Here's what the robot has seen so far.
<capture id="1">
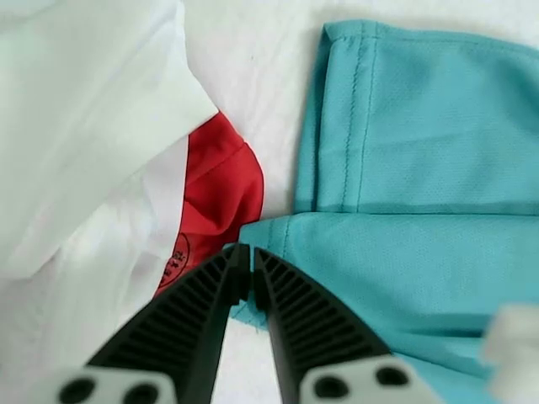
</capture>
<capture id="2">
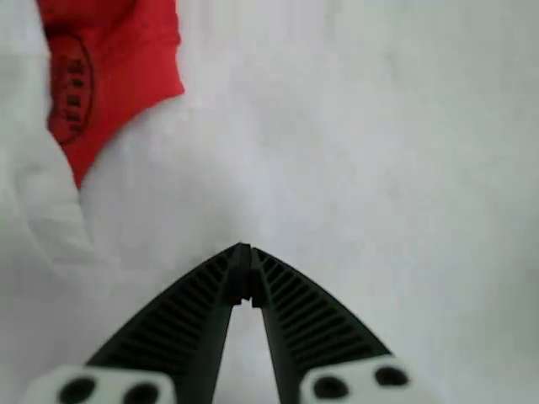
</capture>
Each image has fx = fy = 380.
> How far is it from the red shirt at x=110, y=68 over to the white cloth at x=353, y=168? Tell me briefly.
About 7.9 cm.
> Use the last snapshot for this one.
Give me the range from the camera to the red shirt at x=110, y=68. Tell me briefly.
Roughly 10.9 cm.
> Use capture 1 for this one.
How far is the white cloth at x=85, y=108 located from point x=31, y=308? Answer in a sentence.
They're about 7.3 cm apart.
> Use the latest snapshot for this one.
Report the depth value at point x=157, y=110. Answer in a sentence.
It's 12.3 cm away.
